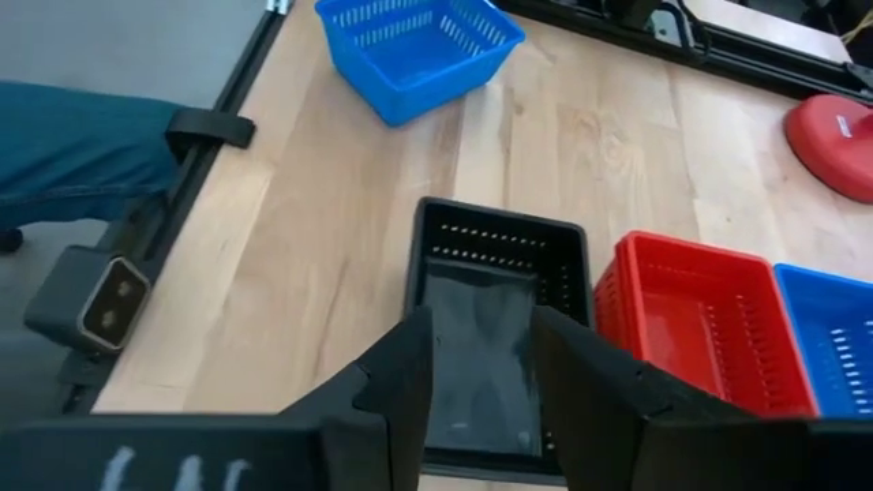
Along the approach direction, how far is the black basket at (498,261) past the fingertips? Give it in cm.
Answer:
20.0
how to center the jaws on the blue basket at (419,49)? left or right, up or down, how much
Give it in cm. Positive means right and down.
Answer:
[-3.1, -8.5]
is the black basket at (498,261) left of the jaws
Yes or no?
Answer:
No
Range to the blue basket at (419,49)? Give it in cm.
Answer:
43.4
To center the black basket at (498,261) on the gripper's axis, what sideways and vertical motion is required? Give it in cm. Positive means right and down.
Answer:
[3.2, 6.6]
